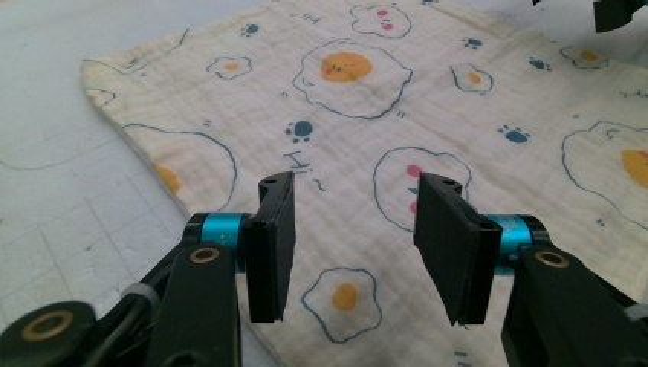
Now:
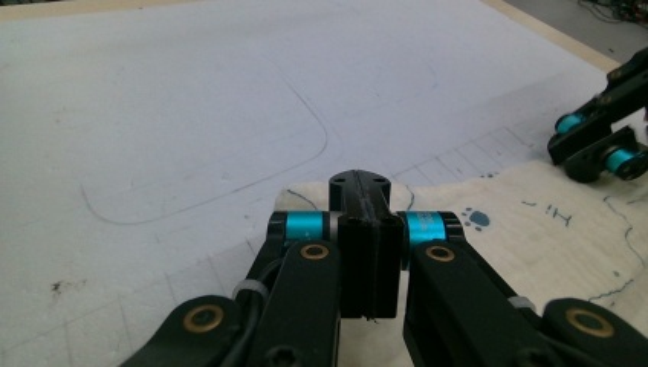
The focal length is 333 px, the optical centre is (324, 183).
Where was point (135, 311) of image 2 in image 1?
[57, 234]
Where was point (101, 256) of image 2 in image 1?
[17, 197]
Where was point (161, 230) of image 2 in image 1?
[78, 166]
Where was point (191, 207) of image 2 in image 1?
[108, 142]
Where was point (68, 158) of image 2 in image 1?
out of view
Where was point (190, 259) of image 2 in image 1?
[110, 183]
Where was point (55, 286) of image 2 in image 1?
out of view
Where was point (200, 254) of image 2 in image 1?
[121, 178]
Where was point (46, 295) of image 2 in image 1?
out of view
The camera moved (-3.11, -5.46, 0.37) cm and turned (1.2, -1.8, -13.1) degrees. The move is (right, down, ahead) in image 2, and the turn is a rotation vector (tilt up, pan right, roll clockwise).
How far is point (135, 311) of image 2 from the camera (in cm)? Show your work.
Same point in image 1: (57, 234)
Lens distortion: small
With the camera's turn undone = (57, 234) rotated by (-1.2, 1.8, 13.1) degrees = (68, 180)
Disparity in y = 180 − 311 = -131 px
Pixels from centre = 180 − 183 = -3 px
Depth = (focal length × move down − pixels from centre × move ahead) / disparity = (333 × (-5.46) − (-3) × 0.37) / (-131) = (-1818.18 − (-1.11)) / (-131) = -1817.07 / (-131) = 13.9 cm
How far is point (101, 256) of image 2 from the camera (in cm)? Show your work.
Same point in image 1: (17, 197)
Lens distortion: small
With the camera's turn undone = (17, 197) rotated by (-1.2, 1.8, 13.1) degrees = (40, 137)
Disparity in y = 137 − 256 = -119 px
Pixels from centre = 137 − 183 = -46 px
Depth = (focal length × move down − pixels from centre × move ahead) / disparity = (333 × (-5.46) − (-46) × 0.37) / (-119) = (-1818.18 − (-17.02)) / (-119) = -1801.16 / (-119) = 15.1 cm
